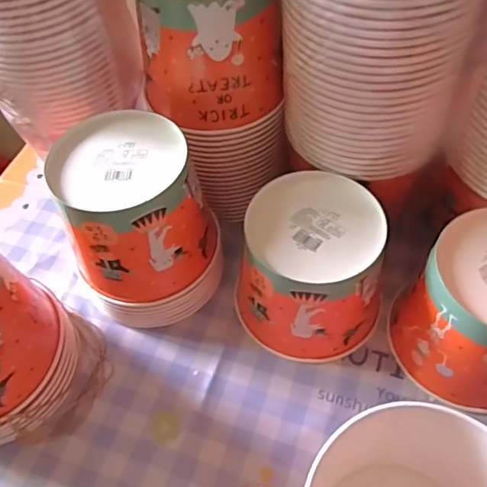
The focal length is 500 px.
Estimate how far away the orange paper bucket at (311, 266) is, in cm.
50.9
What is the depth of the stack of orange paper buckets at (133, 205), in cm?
52.9
